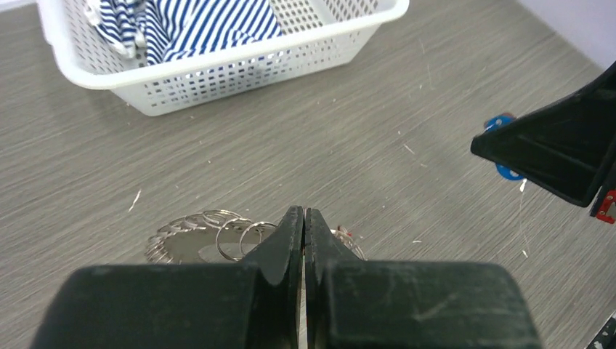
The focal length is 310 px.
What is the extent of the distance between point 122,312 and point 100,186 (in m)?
0.347

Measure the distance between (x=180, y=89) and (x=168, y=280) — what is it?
0.319 metres

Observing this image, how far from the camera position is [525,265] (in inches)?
13.34

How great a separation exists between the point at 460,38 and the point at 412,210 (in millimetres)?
309

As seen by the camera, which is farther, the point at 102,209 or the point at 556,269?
the point at 556,269

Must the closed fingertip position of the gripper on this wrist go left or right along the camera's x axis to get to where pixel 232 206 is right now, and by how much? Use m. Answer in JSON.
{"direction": "left", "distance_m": 0.076}

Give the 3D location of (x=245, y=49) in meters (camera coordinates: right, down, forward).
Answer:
(-0.056, -0.114, 0.281)

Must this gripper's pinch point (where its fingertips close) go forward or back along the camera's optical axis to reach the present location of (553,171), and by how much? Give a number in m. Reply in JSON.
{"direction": "forward", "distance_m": 0.044}

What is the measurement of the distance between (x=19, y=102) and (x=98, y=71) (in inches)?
5.56

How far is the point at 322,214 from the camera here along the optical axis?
336 millimetres

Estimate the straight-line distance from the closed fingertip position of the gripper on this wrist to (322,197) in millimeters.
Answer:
196

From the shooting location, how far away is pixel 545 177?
198 mm

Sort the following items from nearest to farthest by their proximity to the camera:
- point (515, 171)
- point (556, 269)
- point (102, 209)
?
1. point (515, 171)
2. point (102, 209)
3. point (556, 269)

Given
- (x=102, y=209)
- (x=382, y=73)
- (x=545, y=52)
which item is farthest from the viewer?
(x=545, y=52)

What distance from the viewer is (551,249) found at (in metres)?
0.351

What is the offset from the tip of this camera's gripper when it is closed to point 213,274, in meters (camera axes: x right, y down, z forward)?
(-0.008, -0.007, -0.116)

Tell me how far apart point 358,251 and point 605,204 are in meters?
0.201

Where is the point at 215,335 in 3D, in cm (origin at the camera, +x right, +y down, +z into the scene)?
(-0.9, 1.5, 3.0)

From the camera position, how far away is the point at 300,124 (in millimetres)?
380

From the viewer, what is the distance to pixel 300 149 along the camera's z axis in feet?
1.201

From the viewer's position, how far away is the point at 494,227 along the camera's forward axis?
1.161ft

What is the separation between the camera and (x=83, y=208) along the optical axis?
12.14 inches

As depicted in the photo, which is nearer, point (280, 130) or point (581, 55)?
point (280, 130)

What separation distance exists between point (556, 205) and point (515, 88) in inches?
7.08

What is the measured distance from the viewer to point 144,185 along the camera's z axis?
1.067ft

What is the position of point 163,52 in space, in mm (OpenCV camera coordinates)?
(-159, -137, 345)

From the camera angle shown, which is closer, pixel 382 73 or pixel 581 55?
pixel 382 73
